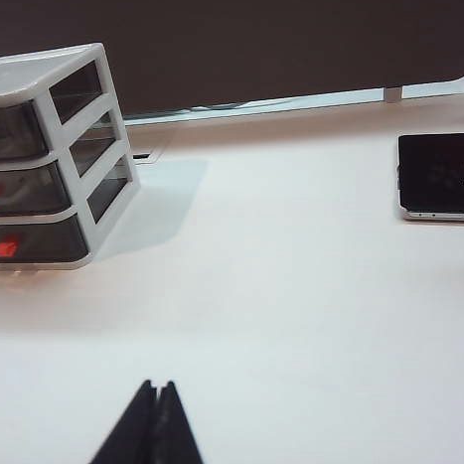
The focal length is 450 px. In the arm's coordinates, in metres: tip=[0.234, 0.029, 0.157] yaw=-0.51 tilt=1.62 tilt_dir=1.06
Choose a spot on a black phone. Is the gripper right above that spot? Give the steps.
Black phone: pixel (449, 176)
Going straight down, the gripper lands: below the image
Offset right in the image ≈ 0.210 m
Offset up in the image ≈ 0.318 m
Image right, in the arm's axes = (cos(yaw), sin(yaw)) = (cos(-0.51), sin(-0.51)) = (0.873, -0.488)
Image up, in the arm's axes = (-sin(yaw), cos(yaw)) = (0.488, 0.873)
Move = offset right × image right + offset up × image up = 0.210 × (0.873, -0.488) + 0.318 × (0.488, 0.873) = (0.339, 0.175) m
Target = tip + move = (0.234, 0.029) + (0.339, 0.175) = (0.573, 0.204) m
Length of the move = √(0.339² + 0.175²) = 0.382 m
Lined up (within 0.02 m)? 0.382 ≥ 0.02, so no
